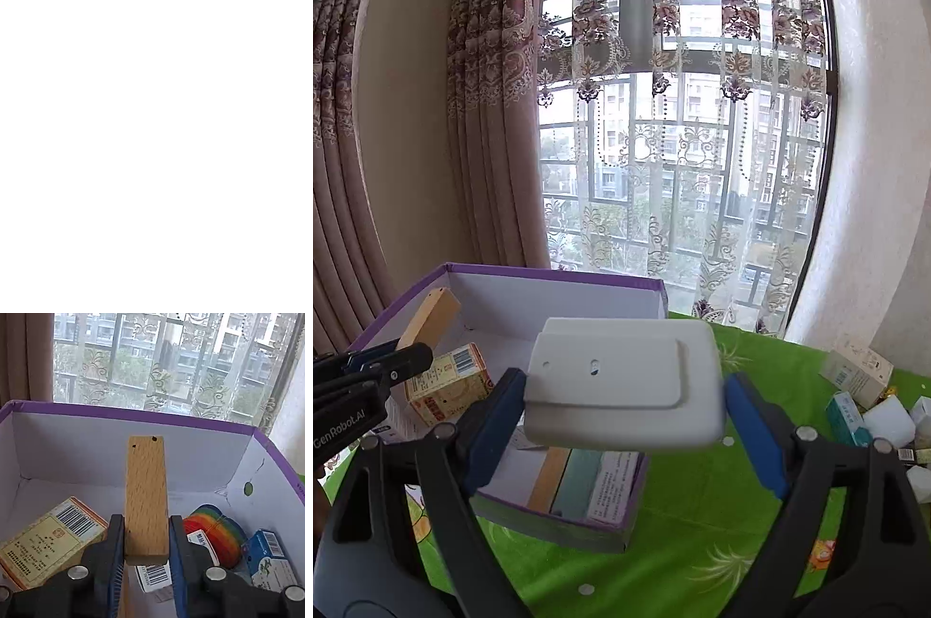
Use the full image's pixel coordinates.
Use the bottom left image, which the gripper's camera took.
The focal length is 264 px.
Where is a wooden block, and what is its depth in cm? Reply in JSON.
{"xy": [146, 498], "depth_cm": 12.0}
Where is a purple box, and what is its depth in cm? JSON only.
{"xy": [286, 467], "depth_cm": 24.7}
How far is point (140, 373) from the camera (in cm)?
75.7
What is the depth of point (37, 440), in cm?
28.5
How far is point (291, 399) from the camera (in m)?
0.815
